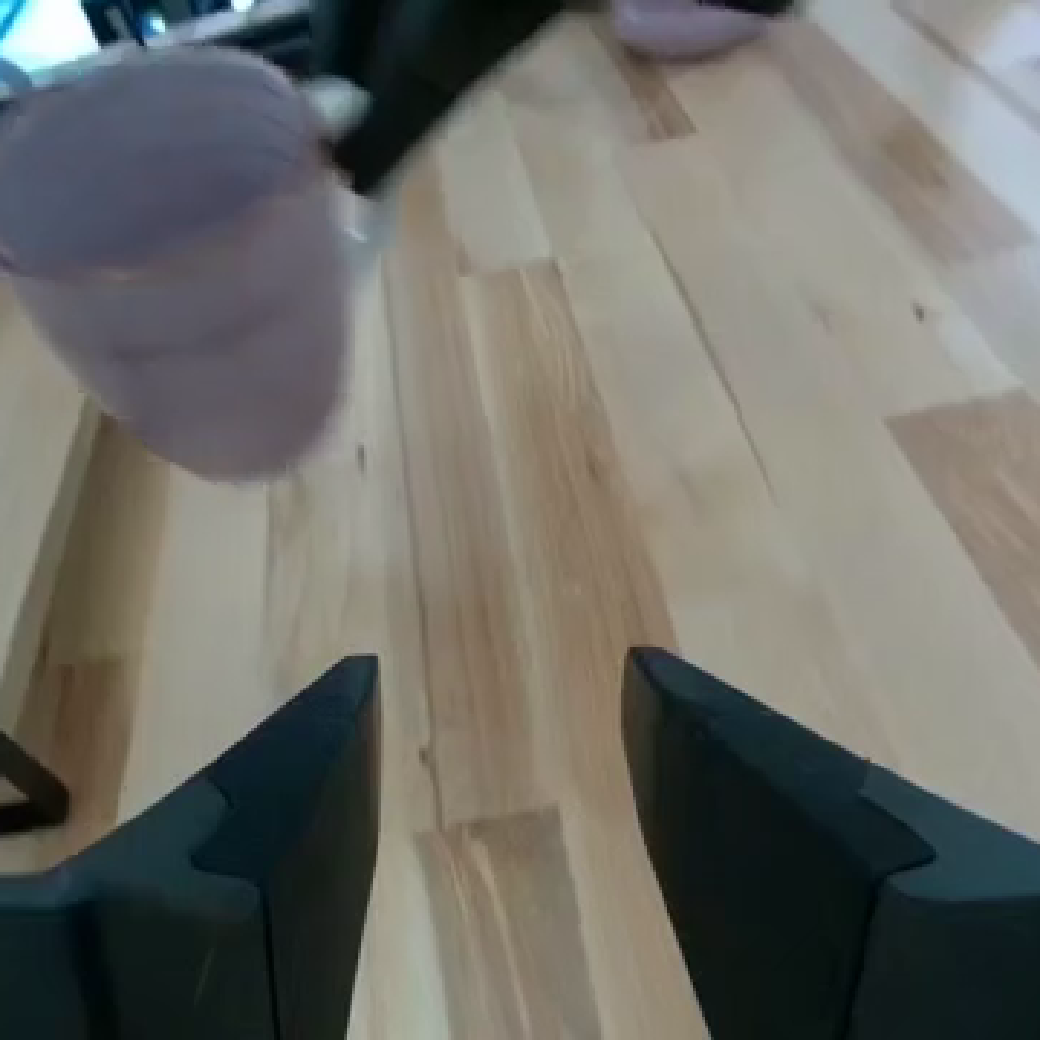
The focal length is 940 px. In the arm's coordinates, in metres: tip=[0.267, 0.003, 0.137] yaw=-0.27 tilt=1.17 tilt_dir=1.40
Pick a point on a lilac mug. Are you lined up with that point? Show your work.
Lilac mug: at (148, 183)
Where the gripper would land if it went straight down: below the image
Error right in the image ≈ -0.079 m
Error up in the image ≈ 0.172 m
Image right, in the arm's axes = (cos(yaw), sin(yaw)) = (cos(-0.27), sin(-0.27)) = (0.964, -0.267)
Image up, in the arm's axes = (-sin(yaw), cos(yaw)) = (0.267, 0.964)
Move = error right * image right + error up * image up = -0.079 * (0.964, -0.267) + 0.172 * (0.267, 0.964) = (-0.030, 0.187) m
New position = tip + move = (0.267, 0.003) + (-0.030, 0.187) = (0.237, 0.190) m
Distance to move = sqrt((-0.030)^2 + 0.187^2) = 0.189 m
Lined up (within 0.02 m)? 0.189 >= 0.02, so no
